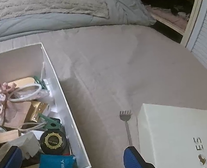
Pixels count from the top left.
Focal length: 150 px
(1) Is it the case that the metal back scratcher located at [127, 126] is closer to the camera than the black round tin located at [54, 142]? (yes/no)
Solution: No.
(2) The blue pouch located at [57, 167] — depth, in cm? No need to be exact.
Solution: About 18 centimeters.
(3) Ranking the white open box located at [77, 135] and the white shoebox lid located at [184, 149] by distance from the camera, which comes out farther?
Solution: The white shoebox lid.
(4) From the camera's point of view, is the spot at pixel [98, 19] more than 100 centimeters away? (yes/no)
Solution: No.
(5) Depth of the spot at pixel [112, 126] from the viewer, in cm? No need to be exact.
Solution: About 33 centimeters.
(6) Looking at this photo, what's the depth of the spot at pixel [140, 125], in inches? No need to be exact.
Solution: About 13 inches.
